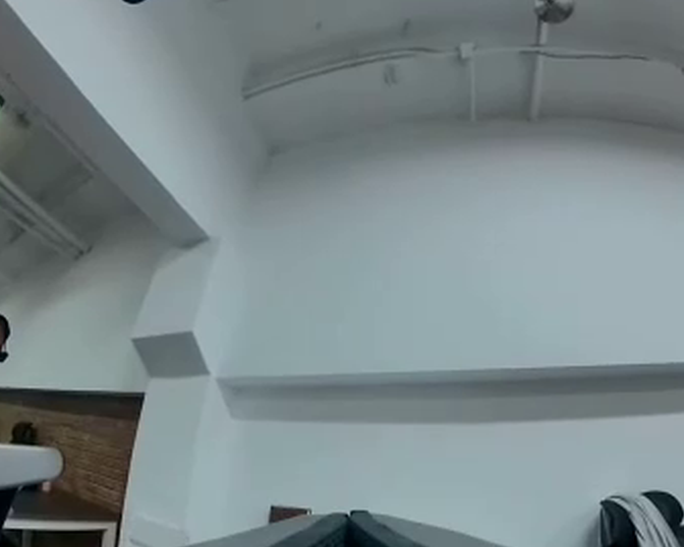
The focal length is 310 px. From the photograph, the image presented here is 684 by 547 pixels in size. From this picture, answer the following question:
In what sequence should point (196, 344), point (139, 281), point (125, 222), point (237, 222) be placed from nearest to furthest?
point (196, 344) < point (237, 222) < point (139, 281) < point (125, 222)

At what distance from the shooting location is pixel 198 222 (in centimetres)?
142.7

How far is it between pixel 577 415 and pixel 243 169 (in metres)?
2.07

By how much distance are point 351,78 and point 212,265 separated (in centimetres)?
133.7

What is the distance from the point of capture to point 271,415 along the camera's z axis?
1.19 metres

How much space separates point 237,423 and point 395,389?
723mm

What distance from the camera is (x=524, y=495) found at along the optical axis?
74.8 cm

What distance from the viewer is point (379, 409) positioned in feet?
3.54

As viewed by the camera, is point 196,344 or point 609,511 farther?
point 196,344

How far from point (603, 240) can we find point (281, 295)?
1402mm

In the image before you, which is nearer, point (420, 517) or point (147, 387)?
point (420, 517)

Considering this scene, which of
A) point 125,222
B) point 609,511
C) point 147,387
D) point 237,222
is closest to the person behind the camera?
point 609,511

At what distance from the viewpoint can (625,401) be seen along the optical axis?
819mm

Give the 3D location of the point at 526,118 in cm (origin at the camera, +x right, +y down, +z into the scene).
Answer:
(109.8, -100.7, 173.7)

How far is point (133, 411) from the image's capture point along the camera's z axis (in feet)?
4.72

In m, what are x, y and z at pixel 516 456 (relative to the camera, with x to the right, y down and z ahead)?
(0.609, 0.596, 0.836)

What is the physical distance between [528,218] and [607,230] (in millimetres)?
356

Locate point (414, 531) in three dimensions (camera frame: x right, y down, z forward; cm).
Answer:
(2.3, 7.8, 7.1)

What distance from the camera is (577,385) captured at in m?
0.92

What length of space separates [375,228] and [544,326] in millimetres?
827

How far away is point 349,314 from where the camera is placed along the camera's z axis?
1.20 meters

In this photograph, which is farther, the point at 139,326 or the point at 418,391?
the point at 139,326

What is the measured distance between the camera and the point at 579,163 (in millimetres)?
1403
